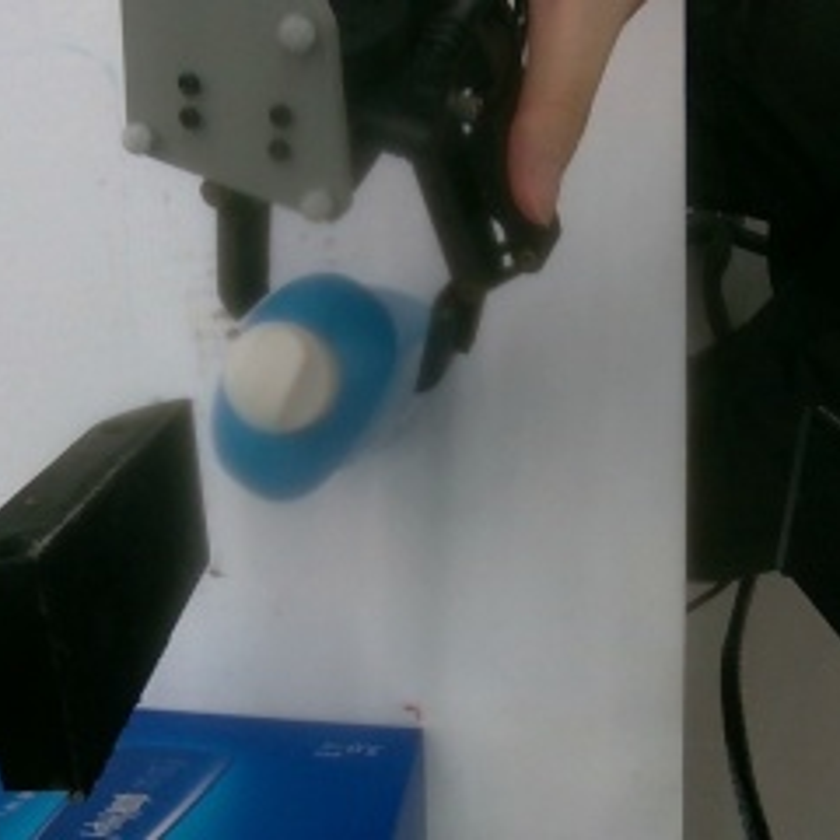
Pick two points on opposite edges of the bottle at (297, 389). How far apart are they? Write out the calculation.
Real size ≈ 7.8 cm
Endpoints: (223, 464), (391, 296)
Apparent size = √((391 - 223)² + (464 - 296)²) = 238 px
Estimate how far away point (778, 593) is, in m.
1.003
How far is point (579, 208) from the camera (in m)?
0.390
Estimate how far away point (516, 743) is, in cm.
41.8
